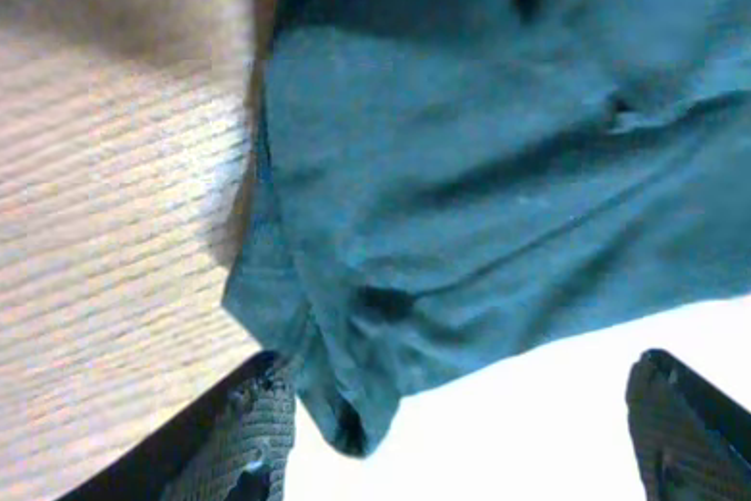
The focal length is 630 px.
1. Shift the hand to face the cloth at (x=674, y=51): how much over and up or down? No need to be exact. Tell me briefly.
5 centimeters to the right and 3 centimeters up.
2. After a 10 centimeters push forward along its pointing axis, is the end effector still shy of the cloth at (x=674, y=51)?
no
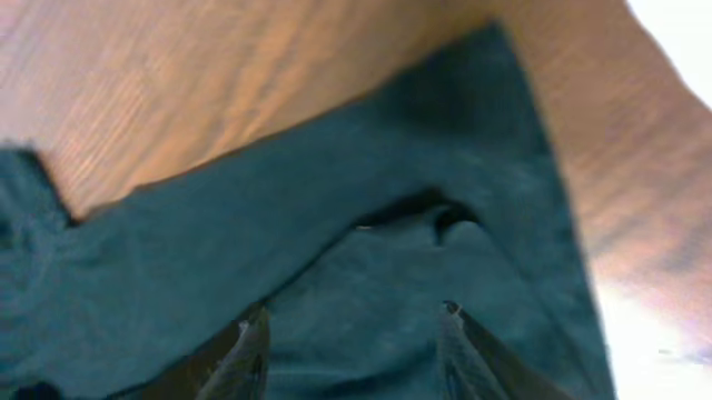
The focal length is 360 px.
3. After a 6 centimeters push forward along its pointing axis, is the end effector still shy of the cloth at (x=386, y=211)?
yes
